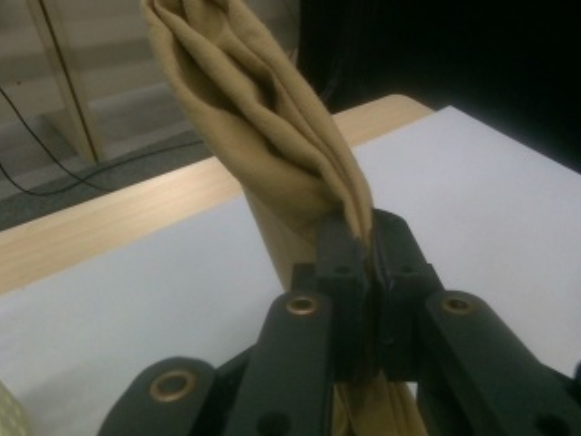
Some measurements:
From this vantage point, how far off is pixel [124, 209], in m? Round it.
=> 0.43
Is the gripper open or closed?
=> Closed on something
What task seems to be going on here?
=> The gripper seems to be picking up or moving a piece of tan fabric over a table.
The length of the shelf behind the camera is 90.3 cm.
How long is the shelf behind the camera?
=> 90.3 cm
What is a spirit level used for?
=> It is used to check whether a surface is perfectly horizontal or vertical.
Given the wooden strip located at [98, 226] and the cloth located at [271, 117], return the one farther from the camera.
=> wooden strip
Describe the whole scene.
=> A dark gripper holds a folded piece of tan fabric above a table with a white surface and a light wooden edge. Behind the table there is a grey floor with a black cable, a wooden upright on the left and a dark area on the right. Part of a pale yellowish, patterned object shows in the bottom left corner.
Please determine whether pixel [213, 311] is closer to the camera than the white table located at [523, 209].
=> yes
Find the distance between pixel [258, 113] and the camera. [m] Round it.
=> 0.11
